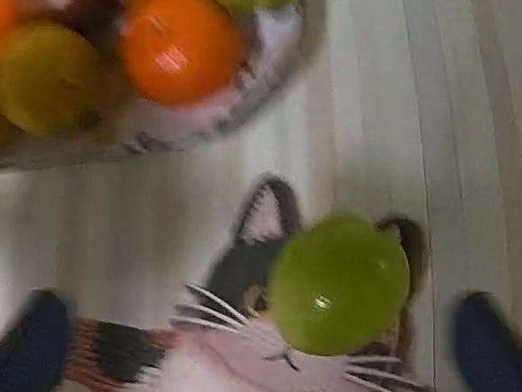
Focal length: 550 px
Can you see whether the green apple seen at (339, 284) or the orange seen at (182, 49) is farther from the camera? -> The orange is further away.
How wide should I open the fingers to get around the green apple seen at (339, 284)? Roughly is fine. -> It measures about 6cm.
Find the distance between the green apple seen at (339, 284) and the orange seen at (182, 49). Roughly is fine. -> Around 13cm.
